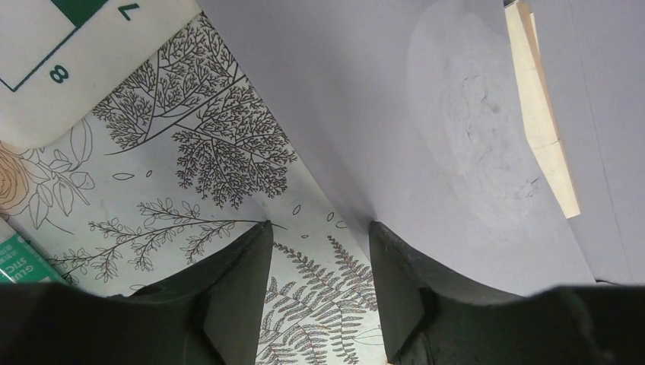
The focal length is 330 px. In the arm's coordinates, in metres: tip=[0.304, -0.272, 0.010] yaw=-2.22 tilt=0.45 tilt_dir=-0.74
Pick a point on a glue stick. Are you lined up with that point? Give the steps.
Glue stick: at (25, 268)
Where the gripper would land: (319, 225)
Error right in the image: about -0.130 m
Error up in the image: about -0.014 m
Image right, in the arm's axes = (cos(yaw), sin(yaw)) = (cos(-2.22), sin(-2.22)) = (-0.605, -0.797)
Image up, in the arm's axes = (-sin(yaw), cos(yaw)) = (0.797, -0.605)
Move = error right * image right + error up * image up = -0.130 * (-0.605, -0.797) + (-0.014) * (0.797, -0.605) = (0.067, 0.112) m
Goal = tip + move = (0.304, -0.272) + (0.067, 0.112) = (0.371, -0.160) m
Distance to move = sqrt(0.067^2 + 0.112^2) = 0.131 m
Lined up (within 0.02 m)? 0.131 >= 0.02, so no
